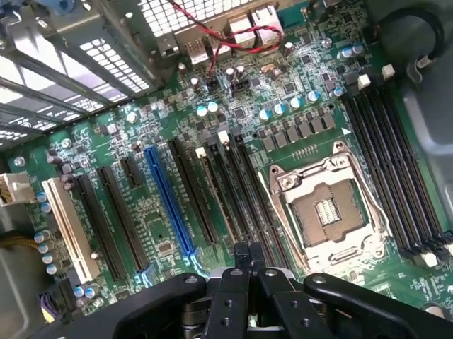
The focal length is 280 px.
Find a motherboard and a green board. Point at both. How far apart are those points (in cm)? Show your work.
Motherboard: pixel (285, 148), depth ≈ 22.7 cm
Green board: pixel (164, 116), depth ≈ 22.8 cm
Difference in the image plane ≈ 10.2 cm
Depth difference = 22.8 - 22.7 = 0.1 cm
Straight-line distance = √(difference in the image plane² + depth difference²) = √(10.2² + 0.1²) = 10.2 cm
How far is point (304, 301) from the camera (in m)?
0.086
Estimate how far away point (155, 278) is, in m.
0.229
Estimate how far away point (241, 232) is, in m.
0.225
